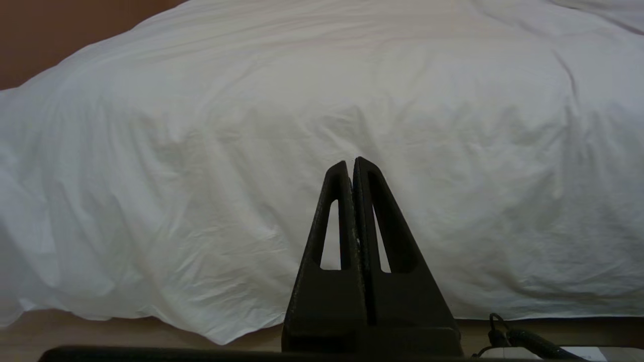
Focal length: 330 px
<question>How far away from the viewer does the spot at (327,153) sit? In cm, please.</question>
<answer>roughly 50.3 centimeters</answer>
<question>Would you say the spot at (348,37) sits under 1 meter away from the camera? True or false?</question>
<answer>true</answer>
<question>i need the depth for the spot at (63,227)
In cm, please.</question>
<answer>roughly 54.8 centimeters</answer>
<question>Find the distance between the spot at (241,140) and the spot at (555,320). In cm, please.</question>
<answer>roughly 66.8 centimeters</answer>
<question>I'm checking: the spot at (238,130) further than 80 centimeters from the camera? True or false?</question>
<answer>false</answer>
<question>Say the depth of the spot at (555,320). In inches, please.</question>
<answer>roughly 24.5 inches</answer>
